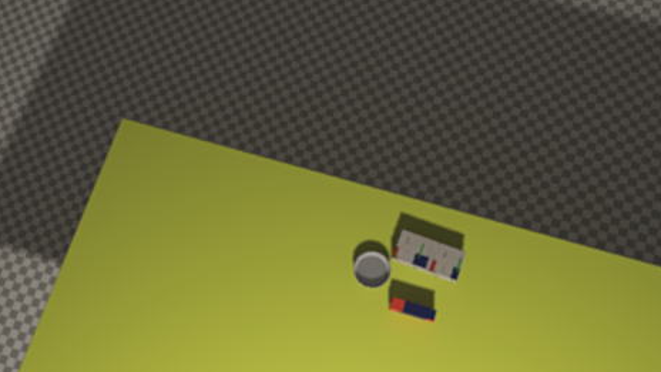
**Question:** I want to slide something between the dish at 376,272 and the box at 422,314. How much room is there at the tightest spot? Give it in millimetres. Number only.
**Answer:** 29

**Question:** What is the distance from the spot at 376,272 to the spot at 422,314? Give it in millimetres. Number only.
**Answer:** 114

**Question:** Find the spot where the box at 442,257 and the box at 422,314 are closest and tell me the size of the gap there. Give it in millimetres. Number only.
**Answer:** 62

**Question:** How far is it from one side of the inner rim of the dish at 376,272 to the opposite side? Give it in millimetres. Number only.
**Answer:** 66

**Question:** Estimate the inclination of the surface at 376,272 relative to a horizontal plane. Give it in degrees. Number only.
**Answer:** 1

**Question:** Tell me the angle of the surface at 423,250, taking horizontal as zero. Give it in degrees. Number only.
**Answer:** 0

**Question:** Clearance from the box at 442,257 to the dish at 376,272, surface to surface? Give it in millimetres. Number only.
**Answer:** 8

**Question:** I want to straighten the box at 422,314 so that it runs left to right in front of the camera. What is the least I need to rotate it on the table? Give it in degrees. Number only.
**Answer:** 16

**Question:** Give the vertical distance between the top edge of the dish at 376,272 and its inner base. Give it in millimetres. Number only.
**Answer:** 14

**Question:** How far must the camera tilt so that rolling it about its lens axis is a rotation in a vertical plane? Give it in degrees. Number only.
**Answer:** 73

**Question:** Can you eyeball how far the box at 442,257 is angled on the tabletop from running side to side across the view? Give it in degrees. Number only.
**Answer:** 21

